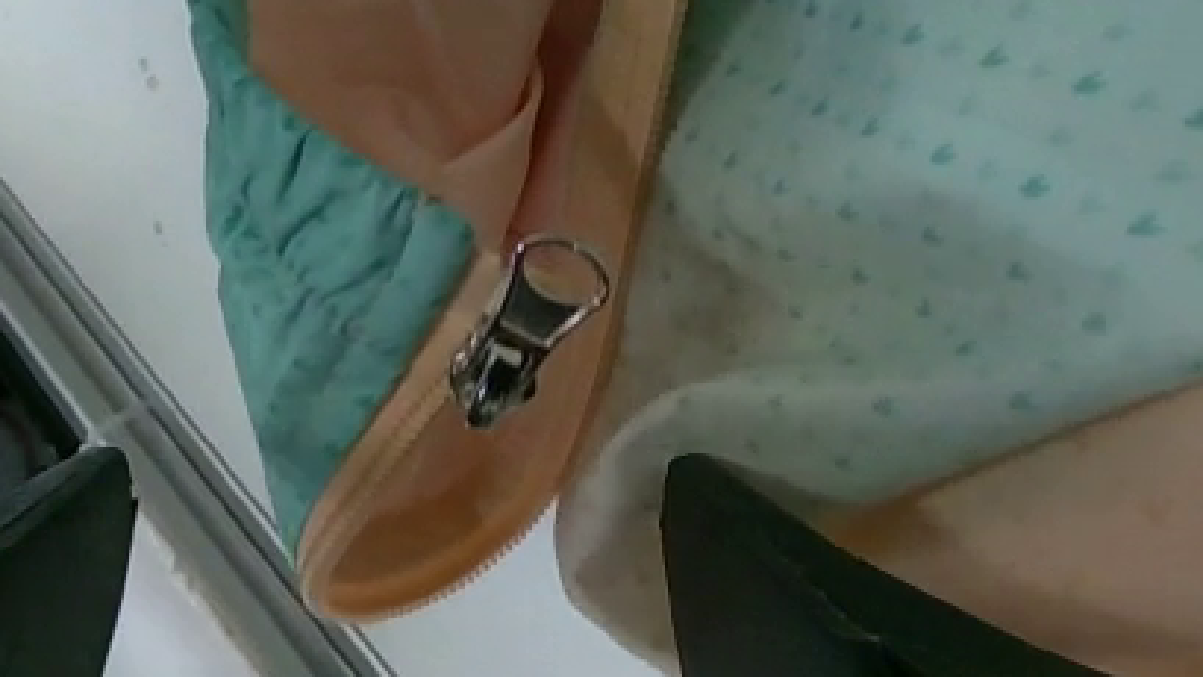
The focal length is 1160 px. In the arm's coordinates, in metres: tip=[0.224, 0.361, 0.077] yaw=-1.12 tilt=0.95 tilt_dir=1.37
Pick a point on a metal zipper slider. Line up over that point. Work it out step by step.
Metal zipper slider: pixel (539, 307)
Going straight down, the gripper lands at: (392, 475)
Gap right in the picture ≈ 0.022 m
Gap up in the picture ≈ 0.028 m
Picture right, in the arm's axes = (cos(yaw), sin(yaw)) = (cos(-1.12), sin(-1.12)) = (0.436, -0.900)
Picture up, in the arm's axes = (-sin(yaw), cos(yaw)) = (0.900, 0.436)
Move = gap right × picture right + gap up × picture up = 0.022 × (0.436, -0.900) + 0.028 × (0.900, 0.436) = (0.035, -0.008) m
Target = tip + move = (0.224, 0.361) + (0.035, -0.008) = (0.259, 0.353) m
Distance to move = √(0.035² + (-0.008)²) = 0.036 m
Lined up to begin with (within 0.02 m)? 0.036 ≥ 0.02, so no
